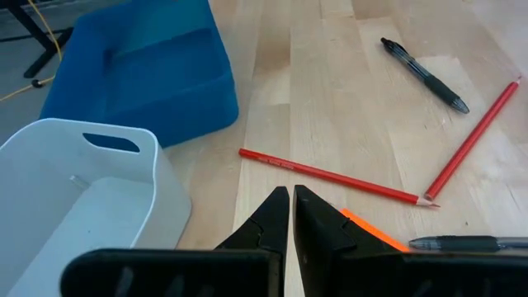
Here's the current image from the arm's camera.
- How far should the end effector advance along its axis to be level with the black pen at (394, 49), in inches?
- about 9.5 in
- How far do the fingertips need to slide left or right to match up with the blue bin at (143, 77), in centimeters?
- 18.4 cm left
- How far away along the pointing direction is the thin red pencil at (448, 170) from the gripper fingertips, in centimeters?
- about 10.2 cm
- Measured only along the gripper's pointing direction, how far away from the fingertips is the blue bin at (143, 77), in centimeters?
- about 29.1 cm
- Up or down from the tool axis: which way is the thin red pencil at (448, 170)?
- down
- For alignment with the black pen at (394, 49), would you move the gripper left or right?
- right
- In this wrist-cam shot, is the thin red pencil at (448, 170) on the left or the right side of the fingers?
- right
